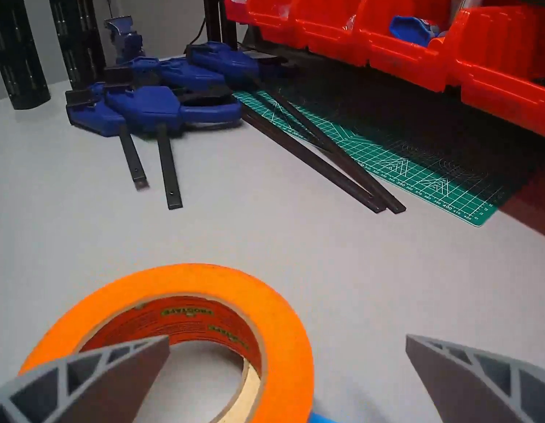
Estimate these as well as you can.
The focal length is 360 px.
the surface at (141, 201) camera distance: 32.6 centimetres
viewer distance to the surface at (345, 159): 35.5 centimetres
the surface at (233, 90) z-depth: 55.7 centimetres
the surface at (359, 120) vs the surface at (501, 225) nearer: the surface at (501, 225)
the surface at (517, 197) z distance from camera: 31.4 centimetres
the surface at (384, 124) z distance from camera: 44.8 centimetres
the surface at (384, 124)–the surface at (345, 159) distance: 13.0 centimetres
